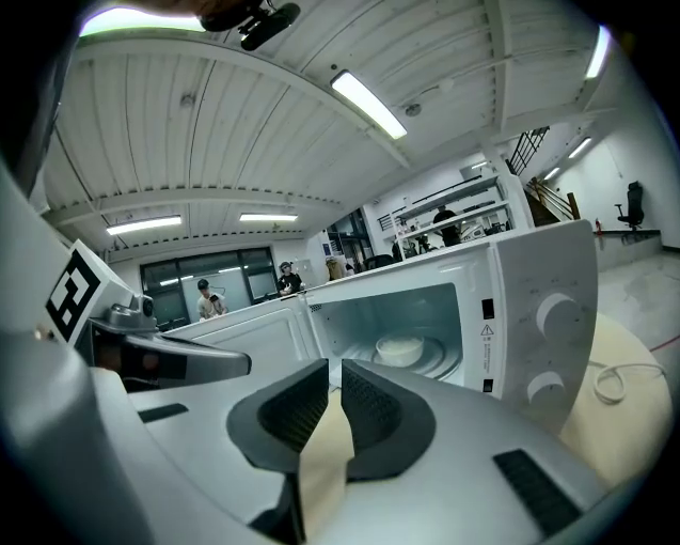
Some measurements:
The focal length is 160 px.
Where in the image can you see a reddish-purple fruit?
not in this picture
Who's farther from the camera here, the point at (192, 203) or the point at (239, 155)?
the point at (192, 203)
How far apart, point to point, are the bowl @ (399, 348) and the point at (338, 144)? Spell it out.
two hundred seventy-five centimetres
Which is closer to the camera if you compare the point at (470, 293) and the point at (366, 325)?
the point at (470, 293)
